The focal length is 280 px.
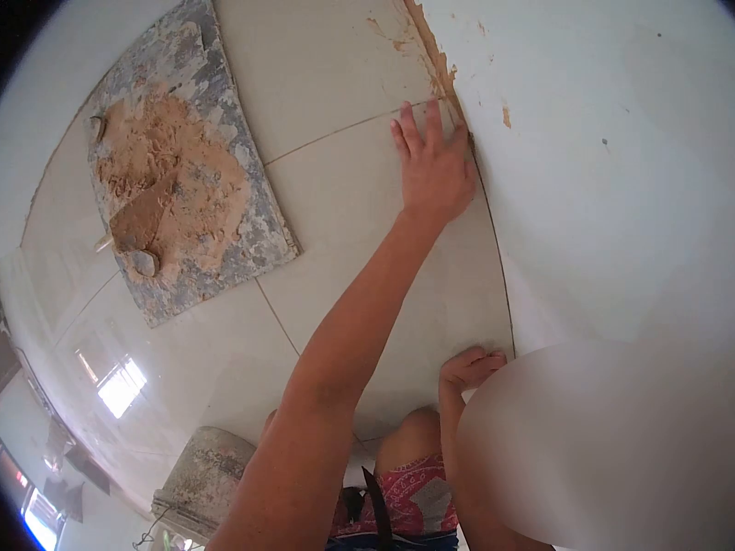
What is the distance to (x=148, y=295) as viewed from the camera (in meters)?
0.464

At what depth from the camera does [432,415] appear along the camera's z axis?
0.481m

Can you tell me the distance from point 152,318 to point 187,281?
0.540 ft

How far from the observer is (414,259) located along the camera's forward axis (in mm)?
317

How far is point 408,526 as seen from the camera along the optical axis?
0.330m

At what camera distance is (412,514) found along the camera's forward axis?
1.124ft

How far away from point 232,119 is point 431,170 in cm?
30.6

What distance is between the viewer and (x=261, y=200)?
15.44 inches

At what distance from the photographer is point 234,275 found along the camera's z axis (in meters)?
0.440

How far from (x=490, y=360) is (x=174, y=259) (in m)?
0.605

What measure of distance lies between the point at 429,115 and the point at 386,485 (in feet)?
1.970

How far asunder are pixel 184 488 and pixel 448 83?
93.4cm

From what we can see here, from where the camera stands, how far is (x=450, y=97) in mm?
338

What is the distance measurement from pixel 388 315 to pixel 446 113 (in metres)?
0.282

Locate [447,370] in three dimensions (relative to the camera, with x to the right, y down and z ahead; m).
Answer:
(0.142, 0.171, 0.474)

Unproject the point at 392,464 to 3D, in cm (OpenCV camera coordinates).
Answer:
(3.8, 34.7, 43.7)

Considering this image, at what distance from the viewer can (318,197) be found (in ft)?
1.342

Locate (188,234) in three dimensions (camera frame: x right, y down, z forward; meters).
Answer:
(-0.310, -0.073, 0.415)
